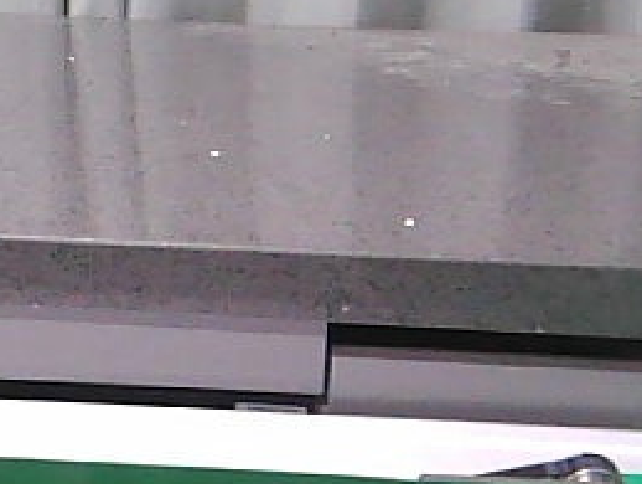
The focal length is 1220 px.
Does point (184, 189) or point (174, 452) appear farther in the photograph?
point (184, 189)

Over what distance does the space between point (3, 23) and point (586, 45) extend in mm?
534

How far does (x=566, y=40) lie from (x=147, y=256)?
2.167 feet

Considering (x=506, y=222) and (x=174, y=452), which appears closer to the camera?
(x=174, y=452)

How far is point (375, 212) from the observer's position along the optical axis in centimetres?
67.9

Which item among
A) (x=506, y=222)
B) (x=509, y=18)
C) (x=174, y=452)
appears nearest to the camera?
(x=174, y=452)

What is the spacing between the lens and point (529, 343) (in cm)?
66.4

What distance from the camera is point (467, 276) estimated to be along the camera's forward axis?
62.0 centimetres

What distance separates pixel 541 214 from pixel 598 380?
3.80 inches

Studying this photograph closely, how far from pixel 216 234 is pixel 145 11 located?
0.65 m

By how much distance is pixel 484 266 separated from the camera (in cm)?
61.8

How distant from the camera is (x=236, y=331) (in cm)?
64.3

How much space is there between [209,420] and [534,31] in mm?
747

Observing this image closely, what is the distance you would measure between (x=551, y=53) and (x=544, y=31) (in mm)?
171

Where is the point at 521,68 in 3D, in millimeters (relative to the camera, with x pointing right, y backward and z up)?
(168, -1047, 146)

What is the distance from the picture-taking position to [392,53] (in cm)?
107.6

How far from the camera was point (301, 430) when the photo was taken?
640 mm

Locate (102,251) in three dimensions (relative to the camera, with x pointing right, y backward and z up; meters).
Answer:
(-0.111, -0.615, -0.005)

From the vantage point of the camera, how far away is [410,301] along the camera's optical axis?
625mm

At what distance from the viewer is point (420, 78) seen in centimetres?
98.8

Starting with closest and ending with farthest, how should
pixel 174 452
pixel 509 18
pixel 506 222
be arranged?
pixel 174 452
pixel 506 222
pixel 509 18

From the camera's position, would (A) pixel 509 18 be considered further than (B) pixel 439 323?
Yes

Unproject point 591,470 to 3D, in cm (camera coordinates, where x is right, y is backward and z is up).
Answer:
(10.4, -48.1, -8.8)
